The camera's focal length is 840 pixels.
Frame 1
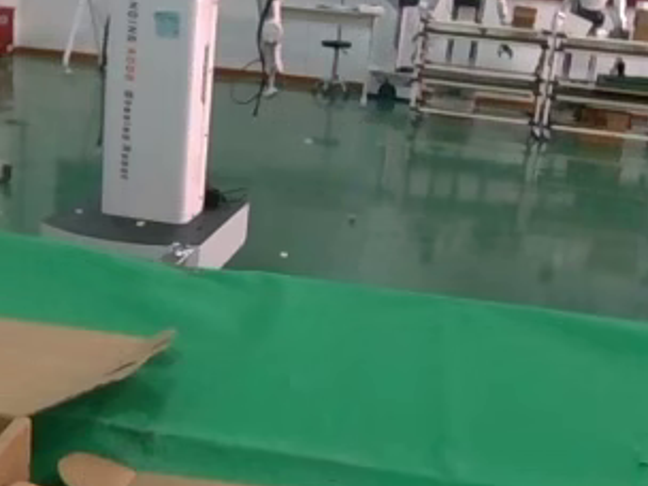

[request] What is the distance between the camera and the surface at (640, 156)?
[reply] 19.3 feet
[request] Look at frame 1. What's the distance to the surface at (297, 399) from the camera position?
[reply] 1.9 feet
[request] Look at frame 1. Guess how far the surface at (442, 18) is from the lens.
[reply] 20.8 feet
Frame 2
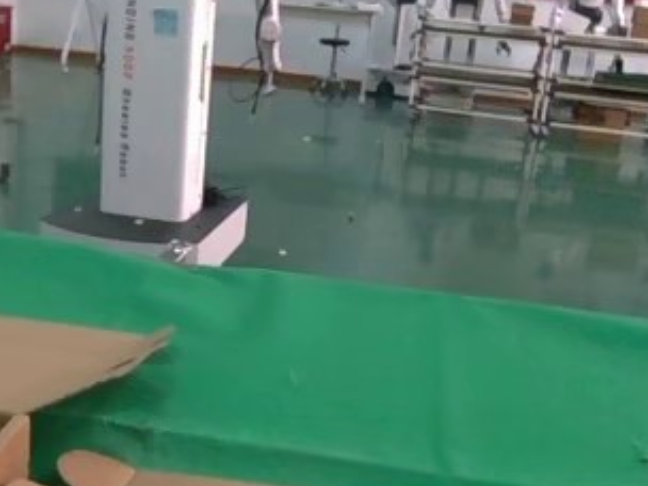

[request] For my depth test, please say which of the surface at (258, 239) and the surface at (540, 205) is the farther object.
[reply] The surface at (540, 205)
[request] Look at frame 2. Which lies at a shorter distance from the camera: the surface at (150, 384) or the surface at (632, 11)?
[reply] The surface at (150, 384)
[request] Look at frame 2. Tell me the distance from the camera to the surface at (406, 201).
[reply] 14.2 feet
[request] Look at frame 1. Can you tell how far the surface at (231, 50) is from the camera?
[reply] 21.6 feet
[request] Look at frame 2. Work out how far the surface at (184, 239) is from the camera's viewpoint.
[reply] 8.4 feet
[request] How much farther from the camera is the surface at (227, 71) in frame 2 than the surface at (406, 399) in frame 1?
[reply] 19.7 feet
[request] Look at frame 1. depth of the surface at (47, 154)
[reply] 14.7 feet
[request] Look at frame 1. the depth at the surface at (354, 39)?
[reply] 22.3 feet
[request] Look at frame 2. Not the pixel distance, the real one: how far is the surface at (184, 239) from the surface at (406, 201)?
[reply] 6.4 feet
